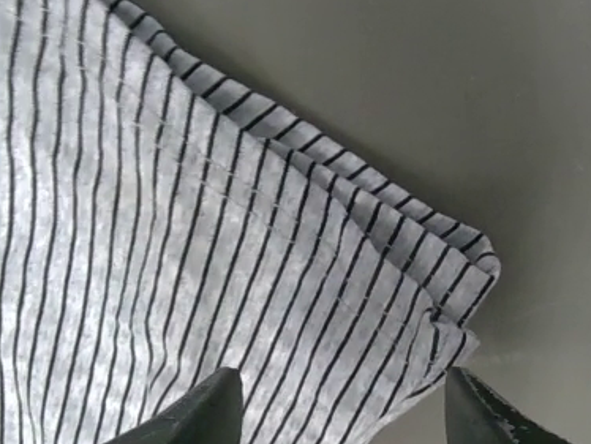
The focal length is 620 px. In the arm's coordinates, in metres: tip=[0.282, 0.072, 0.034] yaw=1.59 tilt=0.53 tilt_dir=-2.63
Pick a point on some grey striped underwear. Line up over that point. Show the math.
Grey striped underwear: at (94, 222)
Spot straight below the gripper: (363, 343)
Error right in the image ≈ -0.078 m
Error up in the image ≈ 0.028 m
Image right, in the arm's axes = (cos(yaw), sin(yaw)) = (cos(1.59), sin(1.59)) = (-0.019, 1.000)
Image up, in the arm's axes = (-sin(yaw), cos(yaw)) = (-1.000, -0.019)
Move = error right · image right + error up · image up = -0.078 · (-0.019, 1.000) + 0.028 · (-1.000, -0.019) = (-0.027, -0.079) m
New position = tip + move = (0.282, 0.072) + (-0.027, -0.079) = (0.255, -0.007) m
Distance to move = √((-0.027)² + (-0.079)²) = 0.083 m
Lined up before moving (within 0.02 m)? 0.083 ≥ 0.02, so no
